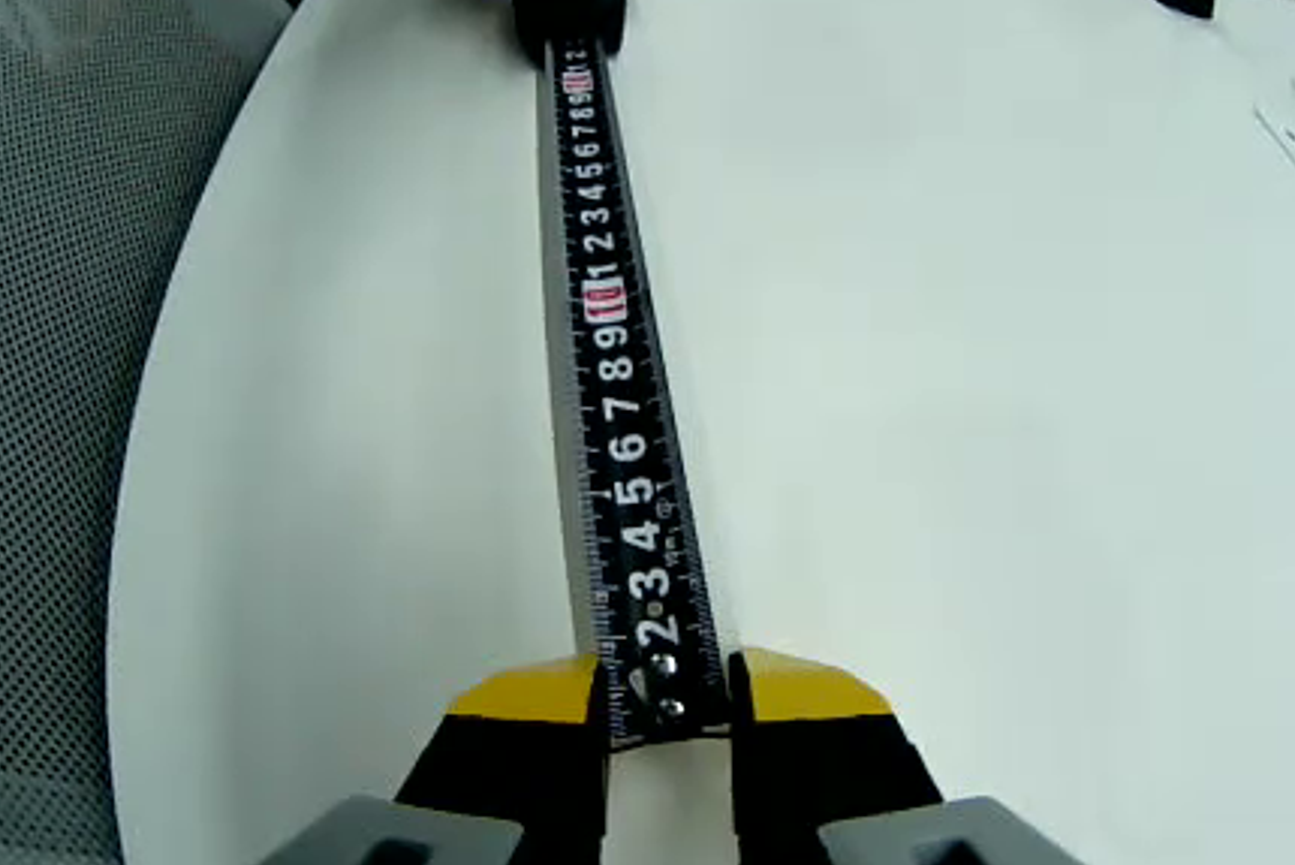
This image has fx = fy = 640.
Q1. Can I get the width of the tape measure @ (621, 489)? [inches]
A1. 1.0 inches

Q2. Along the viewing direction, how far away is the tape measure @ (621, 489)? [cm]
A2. 13.9 centimeters

